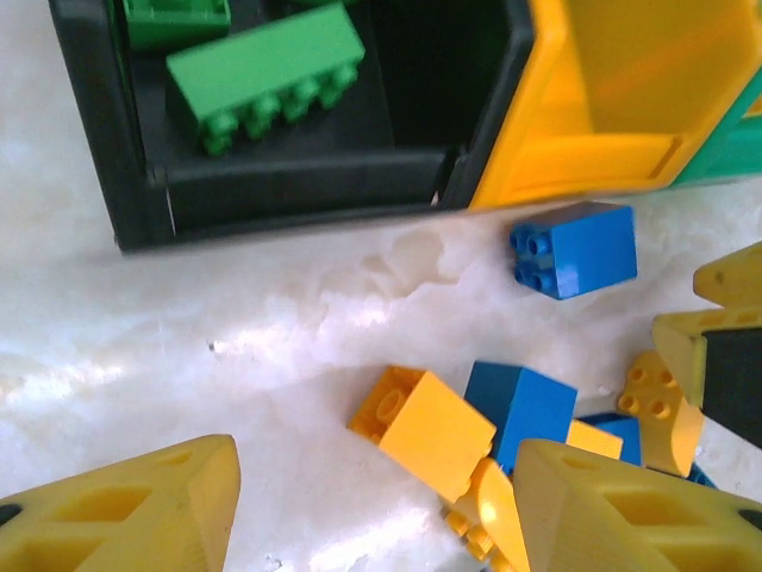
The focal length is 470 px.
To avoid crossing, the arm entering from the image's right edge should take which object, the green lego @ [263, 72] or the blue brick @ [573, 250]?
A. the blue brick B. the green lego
A
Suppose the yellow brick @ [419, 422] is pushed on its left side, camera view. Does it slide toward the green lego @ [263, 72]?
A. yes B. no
B
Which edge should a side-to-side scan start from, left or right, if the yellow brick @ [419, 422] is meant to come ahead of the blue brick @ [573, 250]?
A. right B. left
B
